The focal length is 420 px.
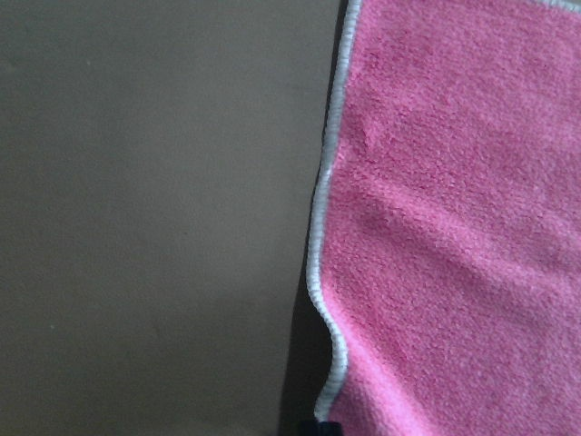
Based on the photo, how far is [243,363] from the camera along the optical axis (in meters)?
0.170

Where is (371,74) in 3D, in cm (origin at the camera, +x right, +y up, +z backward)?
(3.7, 6.7, -19.3)

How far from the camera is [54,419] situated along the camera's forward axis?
0.519ft

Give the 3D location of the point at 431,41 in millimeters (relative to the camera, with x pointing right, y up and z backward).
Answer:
(66, 85, -199)

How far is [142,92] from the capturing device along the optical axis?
0.587 ft

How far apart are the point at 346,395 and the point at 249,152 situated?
0.348 feet

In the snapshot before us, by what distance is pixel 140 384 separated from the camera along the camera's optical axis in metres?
0.164

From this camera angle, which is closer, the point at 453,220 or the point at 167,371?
the point at 167,371

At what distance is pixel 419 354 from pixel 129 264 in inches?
4.92

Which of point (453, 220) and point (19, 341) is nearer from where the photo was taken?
point (19, 341)

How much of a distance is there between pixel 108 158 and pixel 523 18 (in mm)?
208

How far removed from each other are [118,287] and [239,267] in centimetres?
4.8

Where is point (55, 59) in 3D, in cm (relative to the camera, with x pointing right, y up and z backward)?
(-9.8, 6.7, -17.6)

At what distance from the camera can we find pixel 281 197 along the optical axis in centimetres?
18.1

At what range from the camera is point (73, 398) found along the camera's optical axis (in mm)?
160

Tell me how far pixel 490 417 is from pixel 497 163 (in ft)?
0.364

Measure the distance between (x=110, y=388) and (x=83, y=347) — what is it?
1.9 centimetres

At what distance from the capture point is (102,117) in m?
0.175

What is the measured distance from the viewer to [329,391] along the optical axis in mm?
164

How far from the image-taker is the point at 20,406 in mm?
157

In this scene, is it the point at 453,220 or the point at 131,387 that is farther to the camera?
the point at 453,220
